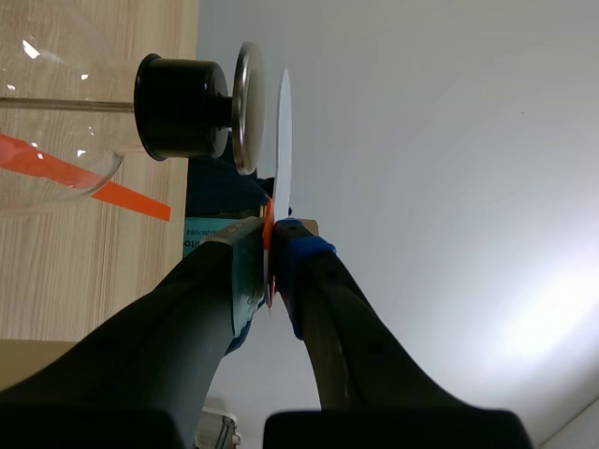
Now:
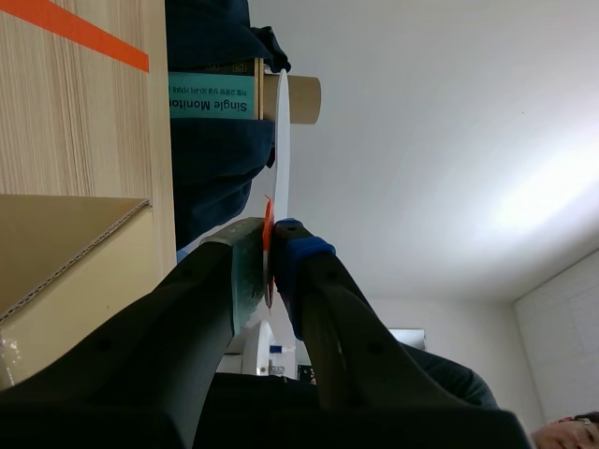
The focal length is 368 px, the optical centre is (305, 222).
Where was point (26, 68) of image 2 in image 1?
[79, 230]
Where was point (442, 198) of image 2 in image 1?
[443, 325]
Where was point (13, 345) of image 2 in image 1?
out of view
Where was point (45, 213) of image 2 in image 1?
hidden
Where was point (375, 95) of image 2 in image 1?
[369, 229]
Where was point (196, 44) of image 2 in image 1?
[210, 195]
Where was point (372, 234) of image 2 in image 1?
hidden
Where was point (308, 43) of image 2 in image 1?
[306, 186]
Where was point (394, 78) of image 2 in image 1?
[385, 214]
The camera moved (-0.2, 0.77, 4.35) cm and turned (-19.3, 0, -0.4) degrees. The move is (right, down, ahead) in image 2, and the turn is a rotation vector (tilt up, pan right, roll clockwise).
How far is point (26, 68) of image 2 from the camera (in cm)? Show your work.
In image 1: (79, 230)
Lens distortion: small
Corrected for the turn = (79, 230) rotated by (19.3, 0, 0.4) degrees = (68, 100)
Parallax in x = 68 - 26 = 42 px
Pixels from centre = 68 - 305 = -237 px
Depth = (focal length * move right - pixels from centre * move ahead) / parallax = (368 * (-0.2) - (-237) * 4.35) / 42 = (-73.6 - (-1030.95)) / 42 = 957.35 / 42 = 22.8 cm
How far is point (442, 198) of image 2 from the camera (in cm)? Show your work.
In image 1: (443, 325)
Lens distortion: small
Corrected for the turn = (443, 325) rotated by (19.3, 0, 0.4) degrees = (438, 199)
Parallax in x = 438 - 442 = -4 px, too small to triangulate
Depth by eye: about 151.8 cm
